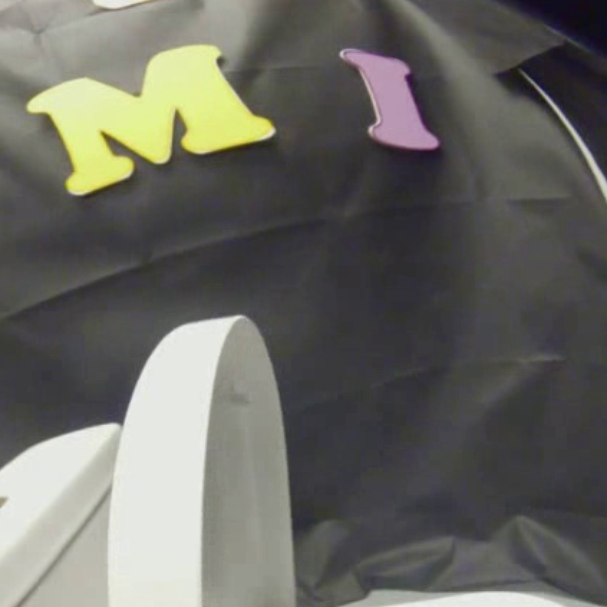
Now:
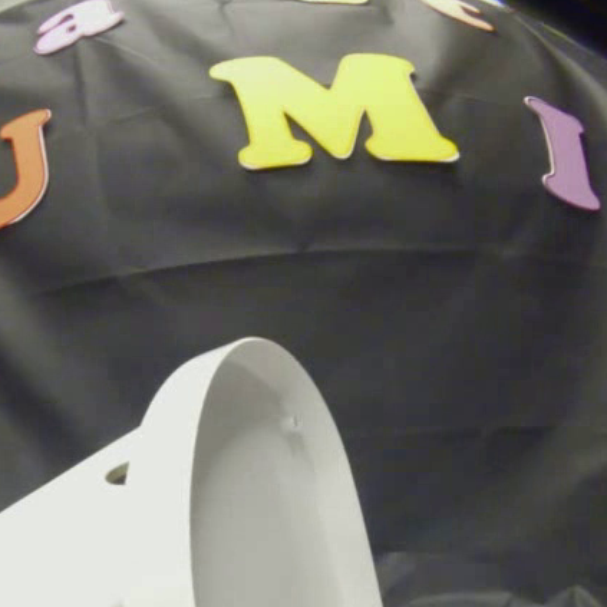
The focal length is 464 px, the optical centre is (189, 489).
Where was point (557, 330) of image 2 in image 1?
[421, 276]
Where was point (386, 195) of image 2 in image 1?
[213, 187]
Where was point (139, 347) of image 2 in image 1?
[25, 385]
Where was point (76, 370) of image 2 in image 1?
out of view
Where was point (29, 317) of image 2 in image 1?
out of view
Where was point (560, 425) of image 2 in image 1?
[450, 368]
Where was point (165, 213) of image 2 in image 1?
[14, 255]
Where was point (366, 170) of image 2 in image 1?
[188, 168]
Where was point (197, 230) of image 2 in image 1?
[45, 265]
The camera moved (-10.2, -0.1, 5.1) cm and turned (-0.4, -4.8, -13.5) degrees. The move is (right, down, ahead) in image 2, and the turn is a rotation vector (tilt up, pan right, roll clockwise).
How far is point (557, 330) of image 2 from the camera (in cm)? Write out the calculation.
Match in image 1: (421, 276)
Lens distortion: too large to triangulate
Depth ≈ 60.4 cm
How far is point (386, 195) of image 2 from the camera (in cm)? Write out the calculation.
Match in image 1: (213, 187)
Lens distortion: too large to triangulate
Depth ≈ 57.9 cm
